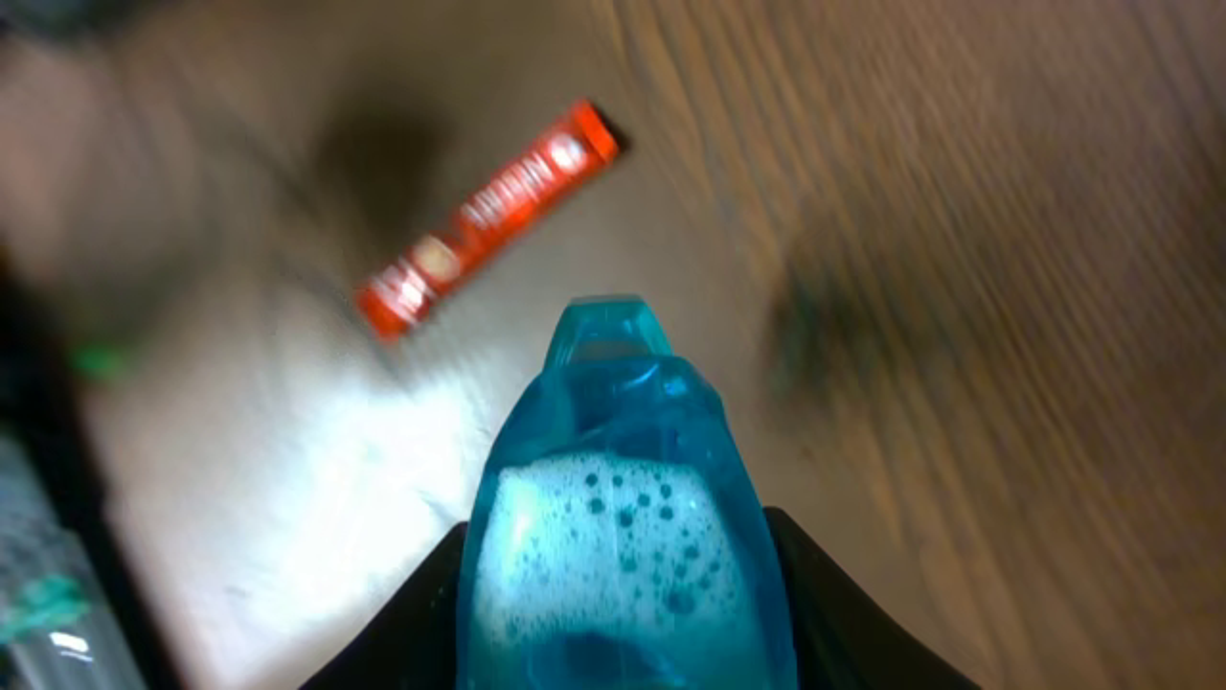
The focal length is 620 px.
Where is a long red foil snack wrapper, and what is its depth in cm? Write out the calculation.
Position in the image: (571, 152)
Edge pixels: (370, 323), (605, 124)
Span in pixels = √((605 − 370)² + (323 − 124)²) = 308 px
Real span ≈ 15.7 cm
Depth = focal length × real span / span in pixels = 620 × 15.7 / 308 = 31.6 cm
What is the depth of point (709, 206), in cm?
29.8
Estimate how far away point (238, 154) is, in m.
0.341
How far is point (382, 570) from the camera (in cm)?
33.0
